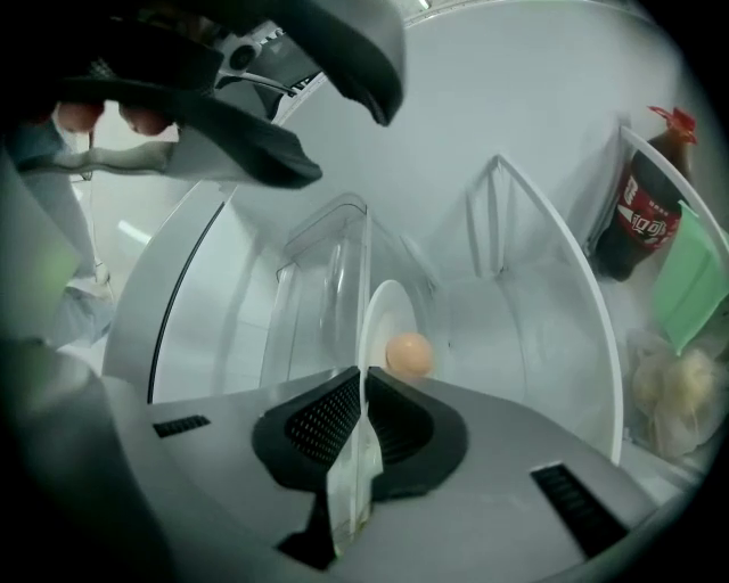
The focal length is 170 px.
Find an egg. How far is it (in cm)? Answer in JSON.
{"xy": [408, 353], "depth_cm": 12.8}
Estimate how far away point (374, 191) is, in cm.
19.2
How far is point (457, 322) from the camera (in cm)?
35.6
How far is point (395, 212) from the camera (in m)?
0.22
